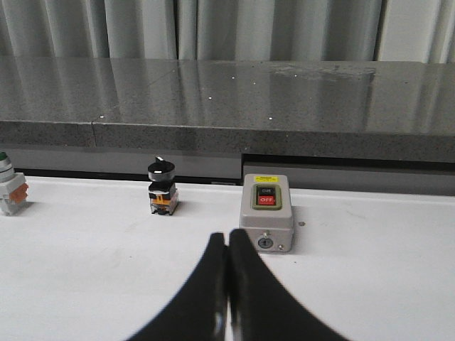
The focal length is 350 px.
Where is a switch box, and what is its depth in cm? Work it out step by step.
Position in the image: (266, 211)
Edge pixels: (241, 212), (291, 213)
Apparent size = sqrt((291 - 241)^2 + (213 - 212)^2) = 50 px
True size: about 5.5 cm
Depth = focal length * true size / apparent size = 350 * 5.5 / 50 = 38.5 cm
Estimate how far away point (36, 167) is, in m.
0.578
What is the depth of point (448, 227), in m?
0.443
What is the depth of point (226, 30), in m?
1.088
